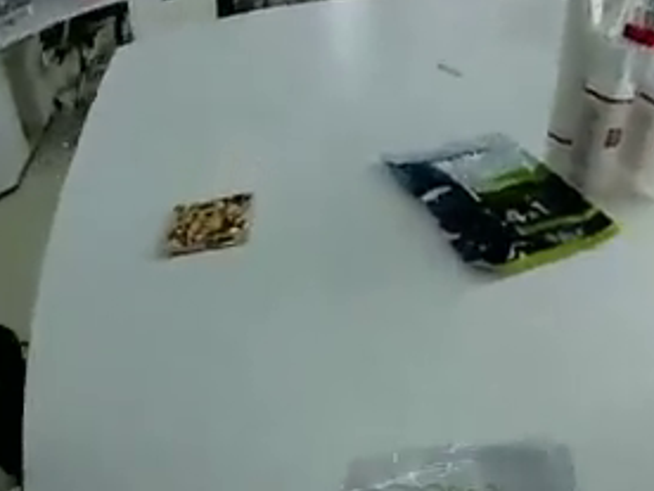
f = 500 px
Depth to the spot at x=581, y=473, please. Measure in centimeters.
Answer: 17.8 cm
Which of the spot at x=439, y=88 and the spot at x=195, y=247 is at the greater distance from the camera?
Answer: the spot at x=439, y=88
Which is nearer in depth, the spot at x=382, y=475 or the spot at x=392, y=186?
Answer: the spot at x=382, y=475
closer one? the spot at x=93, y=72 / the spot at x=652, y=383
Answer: the spot at x=652, y=383
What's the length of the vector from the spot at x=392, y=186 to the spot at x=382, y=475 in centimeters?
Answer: 26.9 cm
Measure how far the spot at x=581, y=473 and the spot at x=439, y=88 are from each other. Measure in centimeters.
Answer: 43.4 cm
